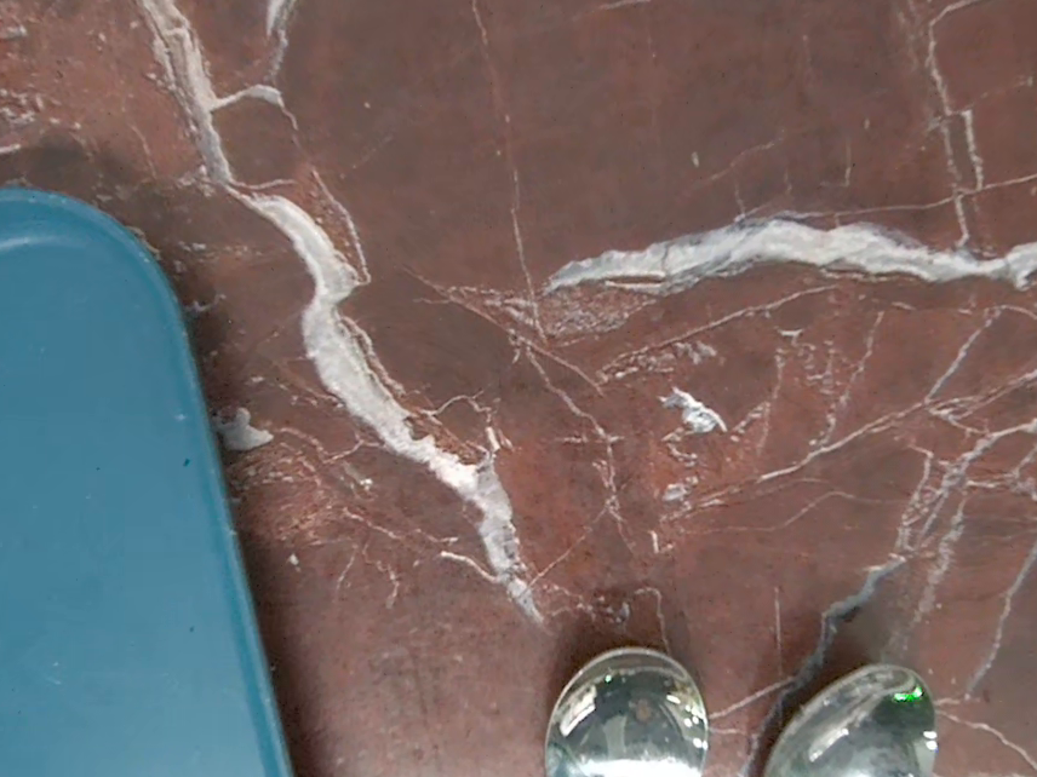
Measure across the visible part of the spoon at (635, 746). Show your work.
True span ≈ 3.5 cm
Edge pixels: (545, 745), (708, 748)
Apparent span = √((708 - 545)² + (748 - 745)²) = 163 px
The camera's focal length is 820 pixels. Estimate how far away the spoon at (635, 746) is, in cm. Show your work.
Depth = focal length × true span / apparent span = 820 × 3.5 / 163 = 17.6 cm
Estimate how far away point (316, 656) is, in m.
0.19
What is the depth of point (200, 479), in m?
0.19
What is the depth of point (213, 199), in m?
0.19
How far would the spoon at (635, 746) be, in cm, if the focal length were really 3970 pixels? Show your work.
Depth = focal length × true span / apparent span = 3970 × 3.5 / 163 = 85.2 cm
